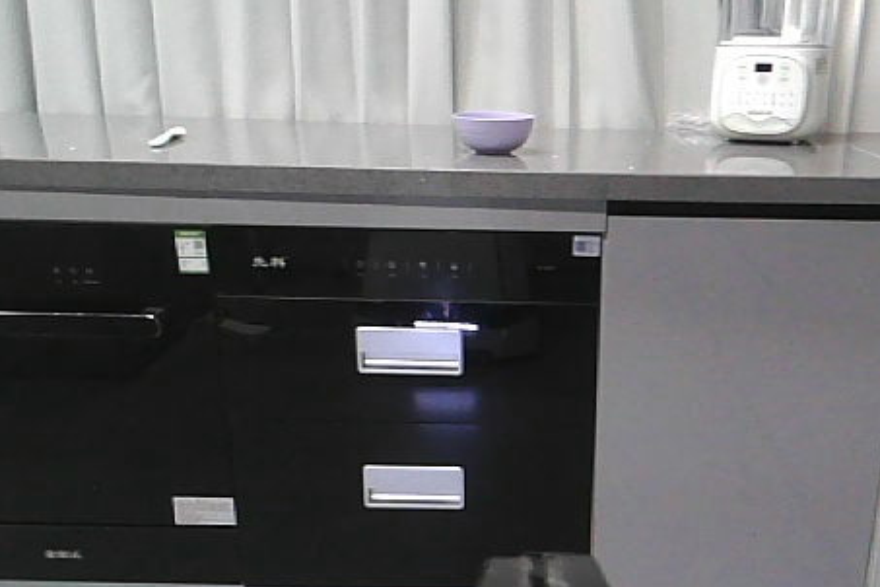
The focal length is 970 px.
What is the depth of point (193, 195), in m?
1.403
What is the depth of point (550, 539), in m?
1.613
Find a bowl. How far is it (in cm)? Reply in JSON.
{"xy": [490, 131], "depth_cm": 148.9}
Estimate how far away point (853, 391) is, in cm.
149.8
